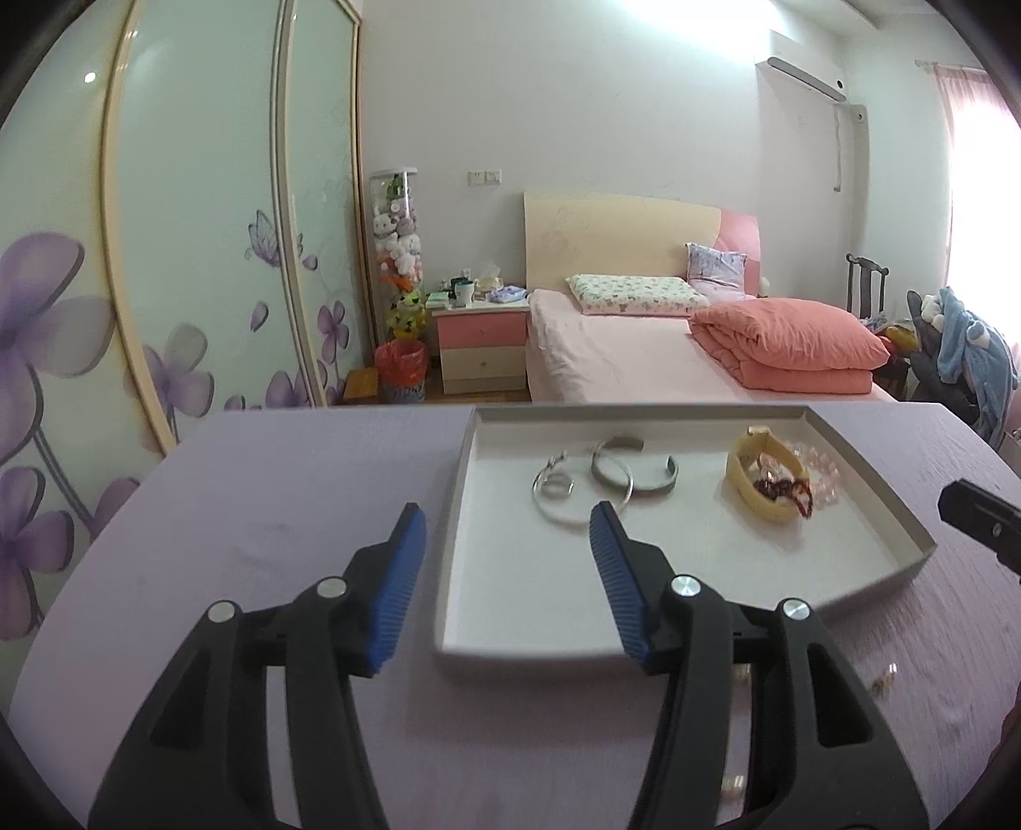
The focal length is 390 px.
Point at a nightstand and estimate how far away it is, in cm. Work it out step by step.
Location: (484, 335)
Endpoints: (479, 300), (484, 392)
Size in pixels = sqrt((484 - 479)^2 + (392 - 300)^2) = 92 px
Actual size ≈ 46.8 cm
Distance from the camera = focal length * actual size / size in pixels = 390 * 46.8 / 92 = 198.4 cm
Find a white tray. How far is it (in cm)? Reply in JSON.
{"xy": [519, 578], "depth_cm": 20.9}
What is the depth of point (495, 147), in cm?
174.9
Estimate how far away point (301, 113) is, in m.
1.034
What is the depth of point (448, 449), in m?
0.324
